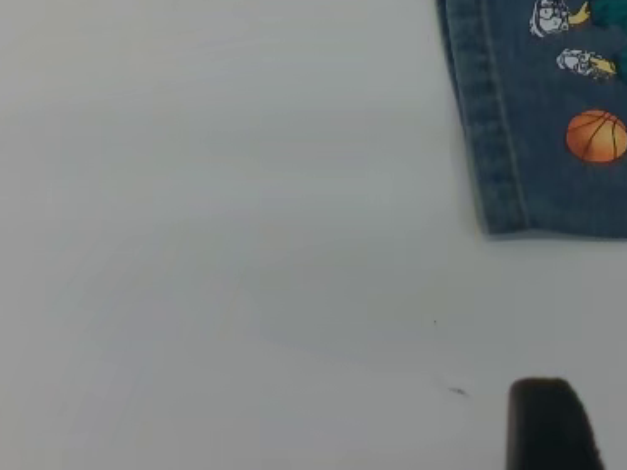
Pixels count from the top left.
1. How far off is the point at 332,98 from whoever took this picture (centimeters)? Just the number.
47.2
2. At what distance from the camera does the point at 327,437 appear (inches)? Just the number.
15.4
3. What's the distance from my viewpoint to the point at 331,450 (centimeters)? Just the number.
38.8
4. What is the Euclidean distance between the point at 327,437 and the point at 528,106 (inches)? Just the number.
6.7
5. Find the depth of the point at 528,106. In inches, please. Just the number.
17.6
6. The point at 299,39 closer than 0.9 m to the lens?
yep
